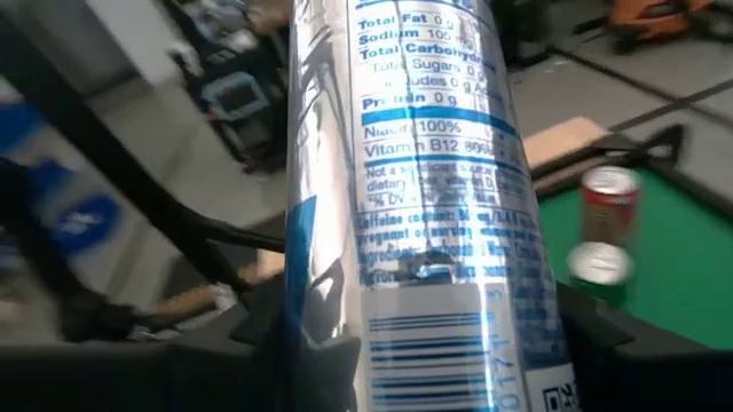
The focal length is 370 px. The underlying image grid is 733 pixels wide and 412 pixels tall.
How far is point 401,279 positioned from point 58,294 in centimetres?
74.2

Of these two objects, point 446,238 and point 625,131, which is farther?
point 625,131

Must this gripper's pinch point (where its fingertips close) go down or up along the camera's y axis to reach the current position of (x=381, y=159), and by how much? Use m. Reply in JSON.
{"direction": "up", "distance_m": 0.028}

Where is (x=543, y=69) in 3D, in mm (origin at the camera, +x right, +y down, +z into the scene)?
(1247, -986, 2609)

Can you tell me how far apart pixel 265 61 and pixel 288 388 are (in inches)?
102.64

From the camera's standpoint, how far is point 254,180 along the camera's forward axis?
2890 mm

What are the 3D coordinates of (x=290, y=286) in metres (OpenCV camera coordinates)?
(-0.015, 0.016, 0.073)

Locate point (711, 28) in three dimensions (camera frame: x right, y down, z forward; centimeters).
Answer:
(198.6, -104.0, 212.1)

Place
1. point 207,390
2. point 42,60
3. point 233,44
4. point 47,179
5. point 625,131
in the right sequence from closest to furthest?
1. point 207,390
2. point 42,60
3. point 625,131
4. point 233,44
5. point 47,179

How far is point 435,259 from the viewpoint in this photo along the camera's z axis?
63 millimetres

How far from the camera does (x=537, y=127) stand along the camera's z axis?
2.16m

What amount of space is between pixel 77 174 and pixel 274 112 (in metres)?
2.41

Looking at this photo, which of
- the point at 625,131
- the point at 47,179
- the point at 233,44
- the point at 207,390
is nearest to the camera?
the point at 207,390

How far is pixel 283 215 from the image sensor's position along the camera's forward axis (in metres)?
2.40

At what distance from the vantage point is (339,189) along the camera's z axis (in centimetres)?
7.1

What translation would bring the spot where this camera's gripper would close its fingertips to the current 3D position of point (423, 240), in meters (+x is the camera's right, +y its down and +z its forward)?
(-0.001, -0.013, -0.045)

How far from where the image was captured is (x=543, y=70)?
2596 mm

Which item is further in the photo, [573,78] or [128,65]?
[128,65]

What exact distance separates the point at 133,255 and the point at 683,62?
12.379 ft

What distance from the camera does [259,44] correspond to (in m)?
2.33

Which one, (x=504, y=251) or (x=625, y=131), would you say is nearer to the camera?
(x=504, y=251)

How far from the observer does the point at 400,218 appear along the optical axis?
6.6 cm

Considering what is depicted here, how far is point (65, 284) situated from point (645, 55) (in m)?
3.01

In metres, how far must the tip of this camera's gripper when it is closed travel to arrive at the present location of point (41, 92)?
0.49

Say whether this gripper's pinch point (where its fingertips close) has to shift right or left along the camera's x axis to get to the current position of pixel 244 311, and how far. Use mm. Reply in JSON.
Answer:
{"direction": "left", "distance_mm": 34}

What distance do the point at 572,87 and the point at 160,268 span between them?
2915 millimetres

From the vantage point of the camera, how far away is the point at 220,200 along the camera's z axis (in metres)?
2.83
